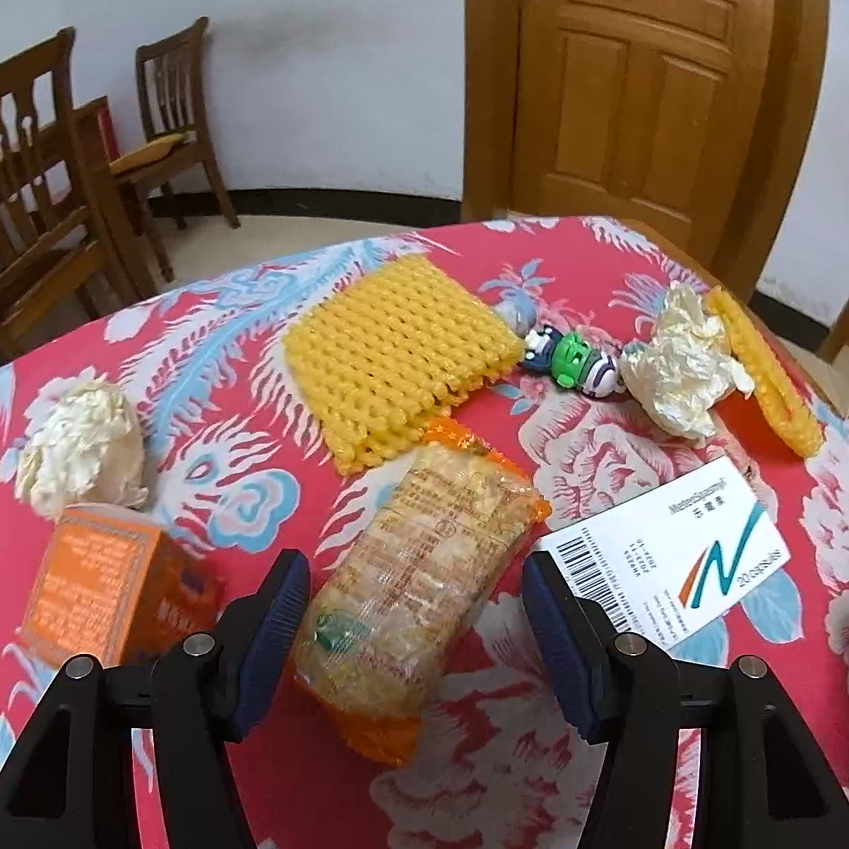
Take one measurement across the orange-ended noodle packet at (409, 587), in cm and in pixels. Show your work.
Actual size: about 3.9 cm
Edges: (348, 553), (469, 622)
Apparent size = sqrt((469 - 348)^2 + (622 - 553)^2) = 139 px
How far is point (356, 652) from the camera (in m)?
0.103
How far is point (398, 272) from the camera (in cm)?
18.2
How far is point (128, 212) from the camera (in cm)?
106.0
